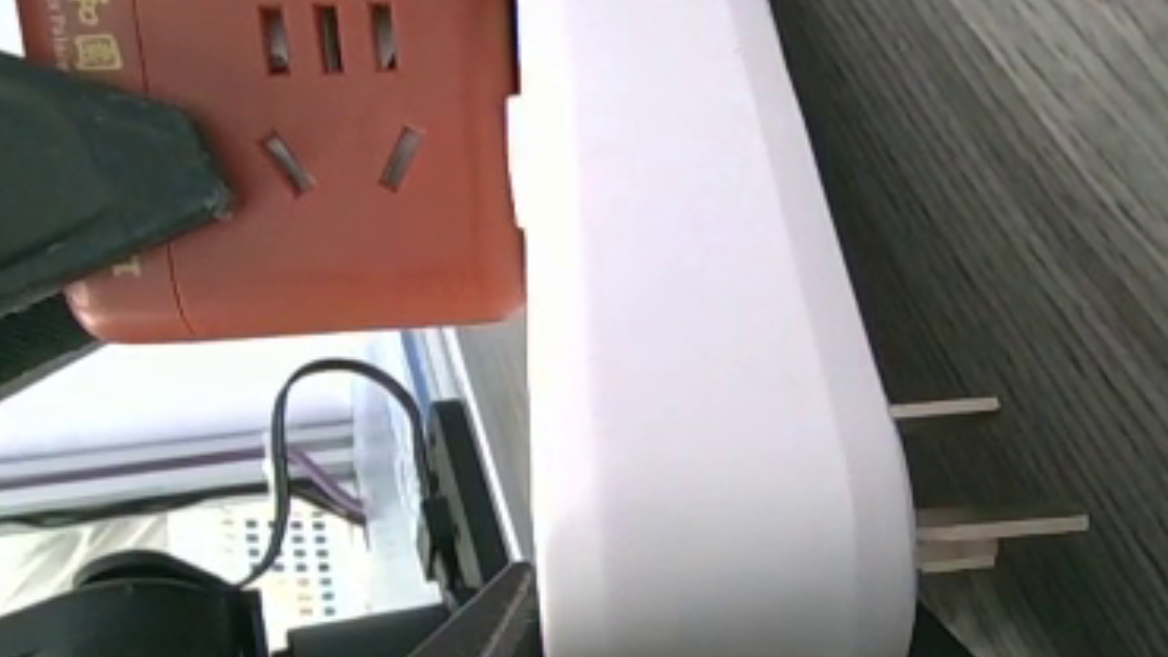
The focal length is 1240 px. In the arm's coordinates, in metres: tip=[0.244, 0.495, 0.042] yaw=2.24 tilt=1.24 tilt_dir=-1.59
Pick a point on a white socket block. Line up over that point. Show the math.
White socket block: pixel (718, 459)
Where the gripper would land: (917, 562)
Error right in the image ≈ 0.038 m, after correcting for the viewing angle (in raw pixels, the point is left of the landing spot)
Error up in the image ≈ 0.026 m
Image right, in the arm's axes = (cos(yaw), sin(yaw)) = (cos(2.24), sin(2.24)) = (-0.620, 0.784)
Image up, in the arm's axes = (-sin(yaw), cos(yaw)) = (-0.784, -0.620)
Move = error right * image right + error up * image up = 0.038 * (-0.620, 0.784) + 0.026 * (-0.784, -0.620) = (-0.044, 0.014) m
Goal = tip + move = (0.244, 0.495) + (-0.044, 0.014) = (0.200, 0.509) m
Length of the move = sqrt((-0.044)^2 + 0.014^2) = 0.046 m
Lined up before the move (within 0.02 m)? 0.046 >= 0.02, so no
